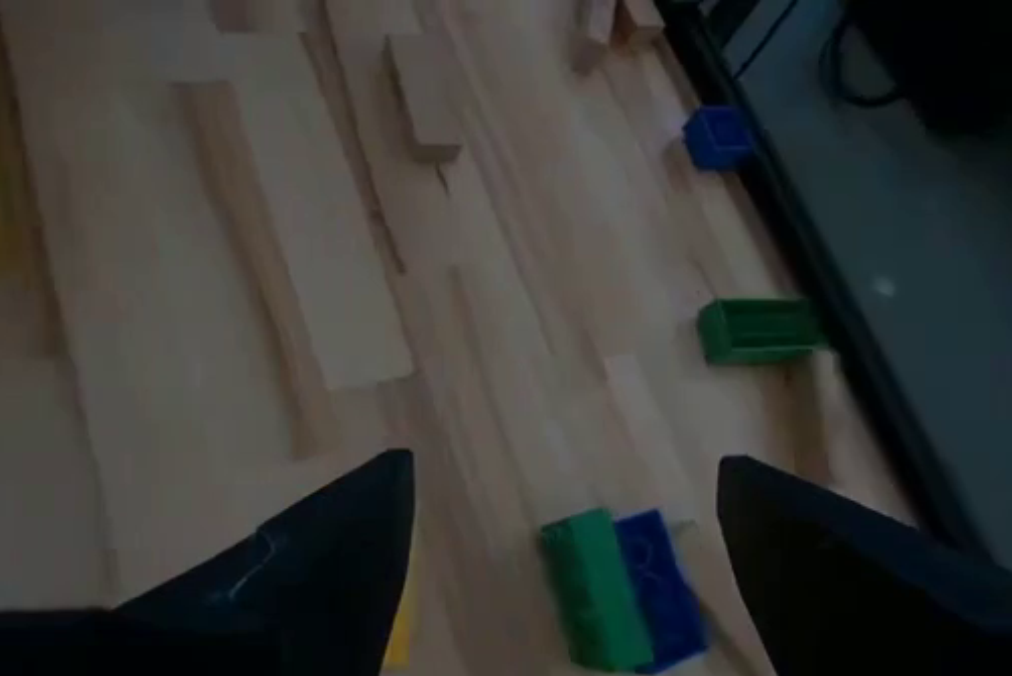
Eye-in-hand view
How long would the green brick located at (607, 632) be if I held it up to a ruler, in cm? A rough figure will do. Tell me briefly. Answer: The longest measurement of the green brick located at (607, 632) is around 6 cm.
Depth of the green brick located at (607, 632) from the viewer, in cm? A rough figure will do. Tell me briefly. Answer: The green brick located at (607, 632) lies at roughly 26 cm from the camera.
